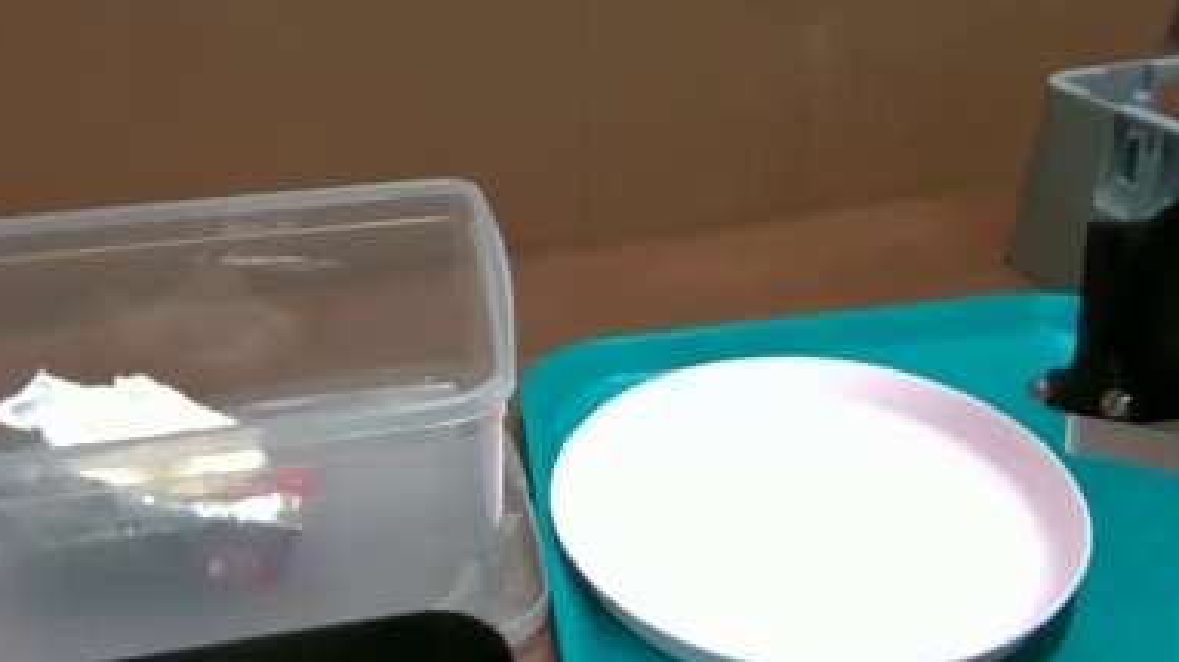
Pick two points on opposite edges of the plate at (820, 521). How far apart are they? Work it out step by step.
Actual size ~ 18.1 cm
Edge pixels: (555, 526), (1088, 526)
Apparent size = 1088 - 555 = 533 px
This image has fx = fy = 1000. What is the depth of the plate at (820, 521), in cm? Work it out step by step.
Distance = focal length * actual size / apparent size = 1000 * 18.1 / 533 = 34.0 cm
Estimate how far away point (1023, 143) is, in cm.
67.2
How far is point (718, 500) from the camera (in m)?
0.384
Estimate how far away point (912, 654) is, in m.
0.312
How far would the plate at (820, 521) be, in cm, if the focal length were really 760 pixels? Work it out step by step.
Distance = focal length * actual size / apparent size = 760 * 18.1 / 533 = 25.8 cm
